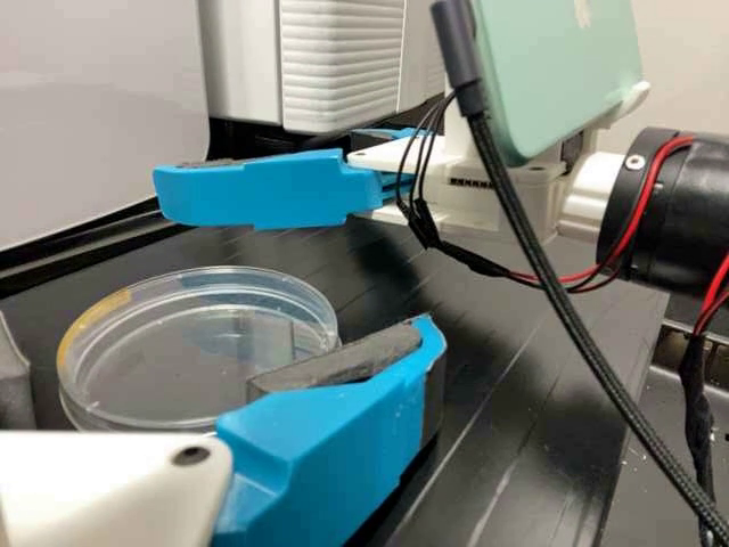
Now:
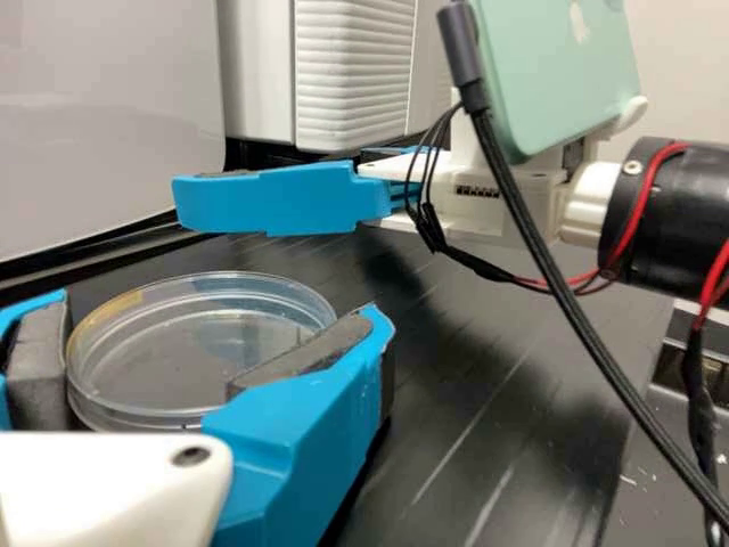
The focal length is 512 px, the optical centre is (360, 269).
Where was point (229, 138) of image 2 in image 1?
[213, 118]
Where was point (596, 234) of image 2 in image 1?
[595, 229]
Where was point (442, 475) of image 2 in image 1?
[438, 484]
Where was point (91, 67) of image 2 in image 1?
[64, 50]
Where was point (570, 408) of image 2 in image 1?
[566, 407]
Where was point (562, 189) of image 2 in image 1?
[560, 182]
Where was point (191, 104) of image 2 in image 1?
[172, 85]
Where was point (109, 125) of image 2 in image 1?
[86, 111]
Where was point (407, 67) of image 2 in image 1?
[398, 41]
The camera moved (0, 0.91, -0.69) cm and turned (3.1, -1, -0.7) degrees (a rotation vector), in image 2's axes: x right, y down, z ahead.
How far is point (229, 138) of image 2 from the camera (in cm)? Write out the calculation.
Same point in image 1: (213, 118)
Lens distortion: small
Corrected for the turn = (213, 118) rotated by (-3.1, 1, 0.7) degrees = (226, 147)
Parallax in y = 147 − 138 = 9 px, too small to triangulate
Depth ≈ 38.8 cm
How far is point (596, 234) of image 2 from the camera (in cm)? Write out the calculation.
Same point in image 1: (595, 229)
Lens distortion: small
Corrected for the turn = (595, 229) rotated by (-3.1, 1, 0.7) degrees = (606, 260)
Parallax in y = 260 − 234 = 26 px
Pixels from centre = 260 − 269 = -9 px
Depth = (focal length × move down − pixels from centre × move ahead) ÷ parallax = (512 × 0.91 − (-9) × (-0.69)) ÷ 26 = (465.92 − 6.21) ÷ 26 = 459.71 ÷ 26 = 17.7 cm
